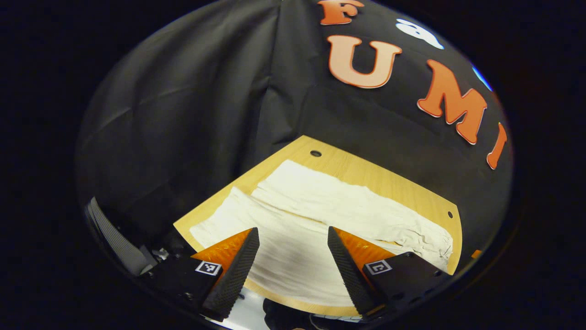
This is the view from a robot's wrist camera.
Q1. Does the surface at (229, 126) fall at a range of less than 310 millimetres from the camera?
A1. No.

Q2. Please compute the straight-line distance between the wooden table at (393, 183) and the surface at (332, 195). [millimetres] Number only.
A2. 375

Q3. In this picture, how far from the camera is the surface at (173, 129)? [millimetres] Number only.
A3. 426

